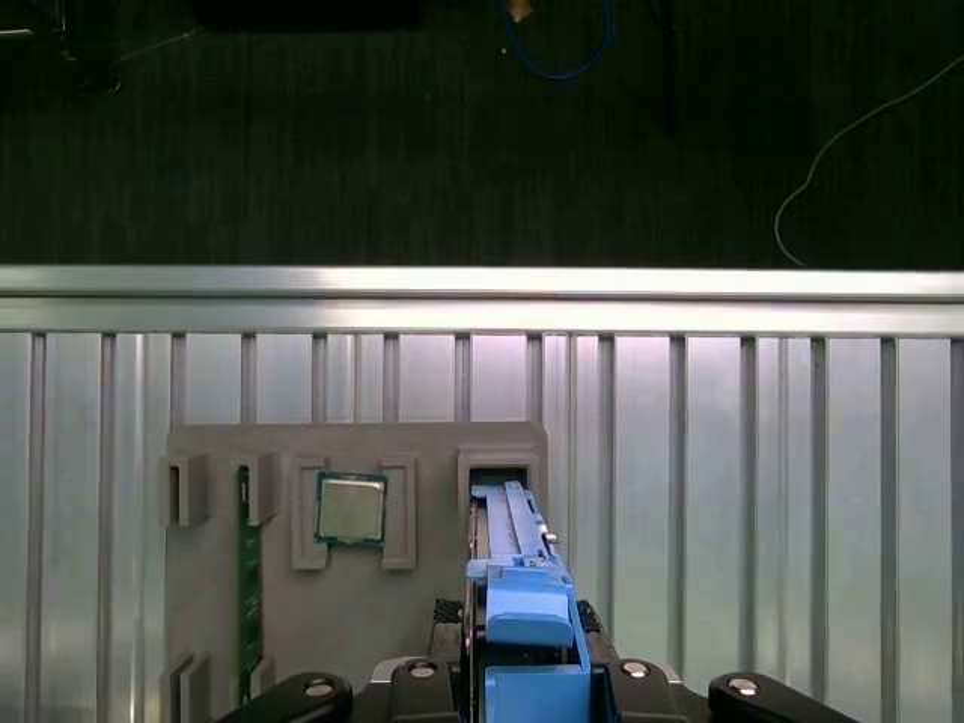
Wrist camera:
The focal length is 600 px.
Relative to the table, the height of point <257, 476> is one inch.
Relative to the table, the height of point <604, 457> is zero inches.
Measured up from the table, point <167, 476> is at one inch.
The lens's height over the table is thirteen inches.
